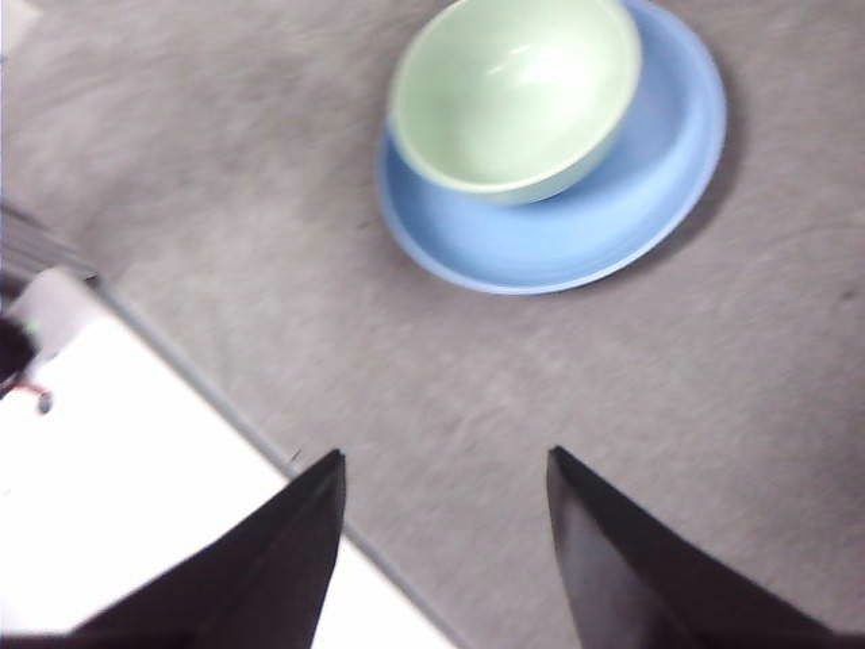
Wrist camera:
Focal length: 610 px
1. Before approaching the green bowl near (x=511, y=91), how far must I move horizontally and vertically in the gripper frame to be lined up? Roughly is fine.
4 centimeters right, then 7 centimeters up
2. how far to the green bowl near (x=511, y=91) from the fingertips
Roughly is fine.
32 centimeters
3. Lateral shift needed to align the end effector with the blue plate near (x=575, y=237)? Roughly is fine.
8 centimeters right
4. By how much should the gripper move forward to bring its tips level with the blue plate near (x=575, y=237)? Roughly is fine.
24 centimeters
